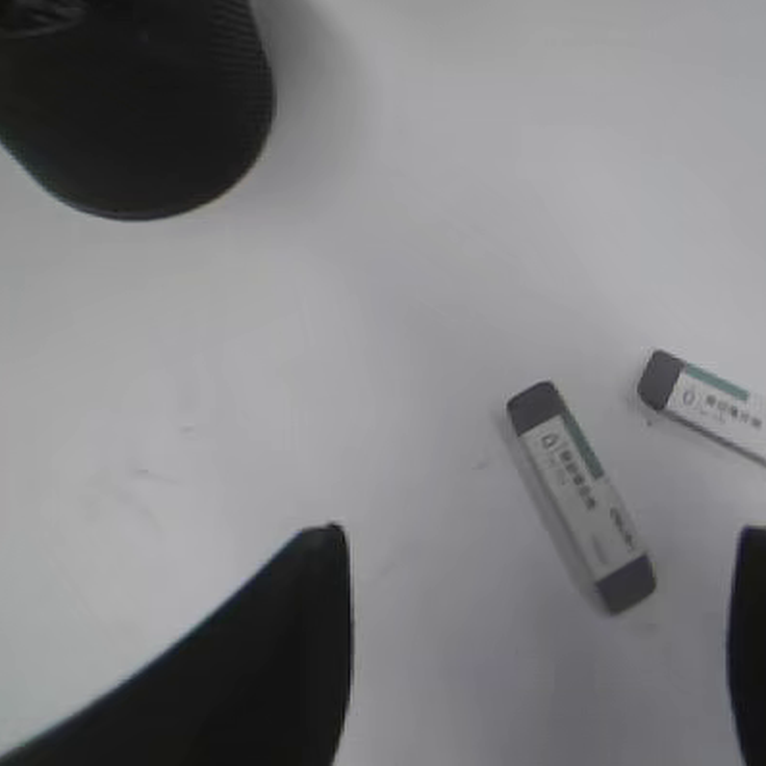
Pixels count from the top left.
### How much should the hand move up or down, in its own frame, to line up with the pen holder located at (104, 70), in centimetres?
5.7 cm up

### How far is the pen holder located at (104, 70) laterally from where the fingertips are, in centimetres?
9.4 cm to the left

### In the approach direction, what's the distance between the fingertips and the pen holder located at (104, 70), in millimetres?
about 118 mm

